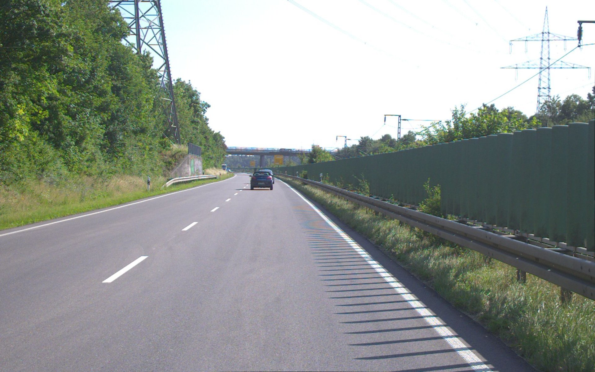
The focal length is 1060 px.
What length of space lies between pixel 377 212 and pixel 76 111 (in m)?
24.5

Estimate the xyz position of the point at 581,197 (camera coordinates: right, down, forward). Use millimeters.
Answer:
(2768, 143, 10278)

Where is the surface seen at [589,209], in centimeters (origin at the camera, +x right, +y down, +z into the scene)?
(284, 26, 1025)

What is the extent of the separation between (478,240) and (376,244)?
7422 millimetres

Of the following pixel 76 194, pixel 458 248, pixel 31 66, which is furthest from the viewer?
pixel 76 194

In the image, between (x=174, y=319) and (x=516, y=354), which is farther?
(x=174, y=319)

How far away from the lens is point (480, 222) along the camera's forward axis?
613 inches

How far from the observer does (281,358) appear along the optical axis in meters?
8.66

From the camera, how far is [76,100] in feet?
168

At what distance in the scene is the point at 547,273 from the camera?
10.3m

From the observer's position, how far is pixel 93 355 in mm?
8799

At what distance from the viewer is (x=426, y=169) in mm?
21670

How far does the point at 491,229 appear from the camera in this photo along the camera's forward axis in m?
14.7

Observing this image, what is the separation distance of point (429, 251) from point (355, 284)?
13.7 feet

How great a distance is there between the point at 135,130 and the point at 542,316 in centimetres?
5968

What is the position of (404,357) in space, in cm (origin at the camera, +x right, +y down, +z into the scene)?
(90, 143, 874)

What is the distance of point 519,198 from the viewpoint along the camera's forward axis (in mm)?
13032

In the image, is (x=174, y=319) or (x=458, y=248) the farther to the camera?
(x=458, y=248)

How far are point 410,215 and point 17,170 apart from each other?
78.8ft

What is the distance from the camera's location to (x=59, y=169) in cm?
4782

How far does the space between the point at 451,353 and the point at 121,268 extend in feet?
27.1

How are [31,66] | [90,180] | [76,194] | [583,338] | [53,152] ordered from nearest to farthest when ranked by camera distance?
[583,338] → [31,66] → [76,194] → [53,152] → [90,180]
